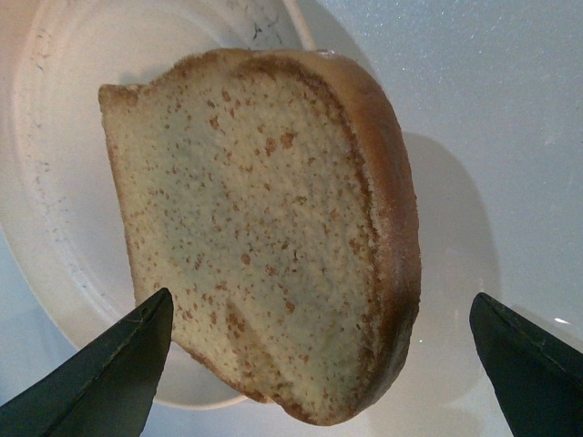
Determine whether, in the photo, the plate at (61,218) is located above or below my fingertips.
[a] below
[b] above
b
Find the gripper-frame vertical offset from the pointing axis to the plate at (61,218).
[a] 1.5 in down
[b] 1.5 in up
a
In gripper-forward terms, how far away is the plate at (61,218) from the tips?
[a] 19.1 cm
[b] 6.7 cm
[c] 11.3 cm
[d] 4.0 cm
c
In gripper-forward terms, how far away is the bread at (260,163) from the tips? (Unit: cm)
1.6 cm
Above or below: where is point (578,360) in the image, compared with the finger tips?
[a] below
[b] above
a
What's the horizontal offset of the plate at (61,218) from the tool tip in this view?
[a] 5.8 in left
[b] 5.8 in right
a
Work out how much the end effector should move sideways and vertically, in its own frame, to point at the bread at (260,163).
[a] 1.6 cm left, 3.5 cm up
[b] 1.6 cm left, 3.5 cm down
a
